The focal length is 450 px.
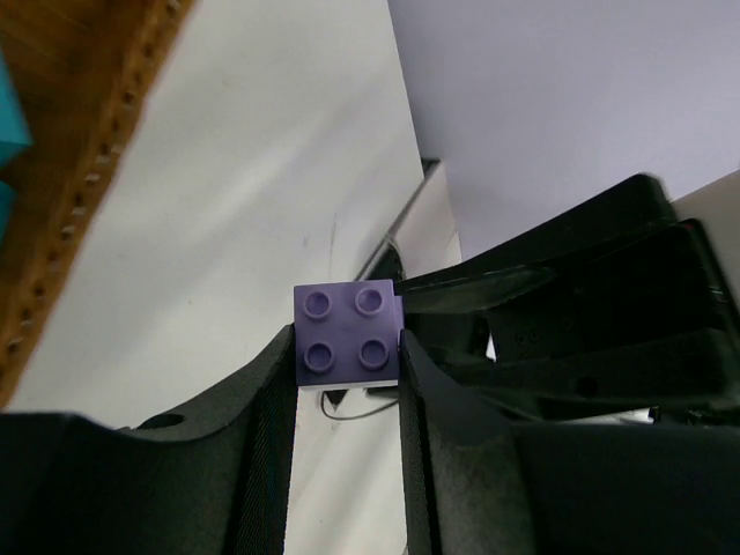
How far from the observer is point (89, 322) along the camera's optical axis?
0.266m

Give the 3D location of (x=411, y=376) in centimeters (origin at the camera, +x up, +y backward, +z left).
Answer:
(-2.2, -10.5, -1.0)

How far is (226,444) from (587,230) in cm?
14.7

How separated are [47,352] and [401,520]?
675 millimetres

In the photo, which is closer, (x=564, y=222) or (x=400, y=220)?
(x=564, y=222)

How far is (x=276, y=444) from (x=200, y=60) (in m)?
0.294

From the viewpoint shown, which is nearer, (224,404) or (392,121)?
(224,404)

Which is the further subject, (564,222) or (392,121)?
(392,121)

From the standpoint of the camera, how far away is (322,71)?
1.398ft

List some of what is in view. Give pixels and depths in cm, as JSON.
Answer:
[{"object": "purple brick", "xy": [347, 324], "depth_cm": 13.1}]

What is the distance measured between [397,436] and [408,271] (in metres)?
0.262

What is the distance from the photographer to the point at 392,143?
1.848ft

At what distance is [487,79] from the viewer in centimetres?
56.9

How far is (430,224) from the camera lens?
68.1 centimetres

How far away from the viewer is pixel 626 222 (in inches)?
6.22

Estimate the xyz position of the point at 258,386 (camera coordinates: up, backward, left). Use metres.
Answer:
(-0.022, -0.093, 0.023)

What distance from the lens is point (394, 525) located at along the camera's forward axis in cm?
73.4

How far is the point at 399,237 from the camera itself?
596 mm
